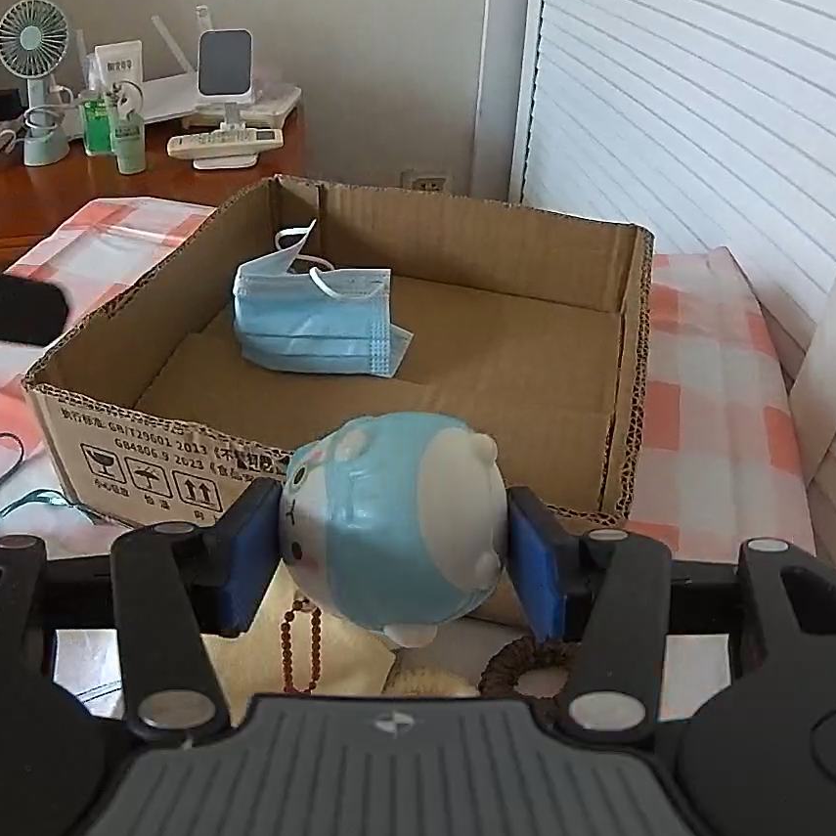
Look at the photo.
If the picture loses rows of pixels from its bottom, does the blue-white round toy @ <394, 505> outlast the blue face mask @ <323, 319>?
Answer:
No
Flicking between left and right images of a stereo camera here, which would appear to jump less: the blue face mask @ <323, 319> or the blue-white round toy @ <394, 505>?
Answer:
The blue face mask
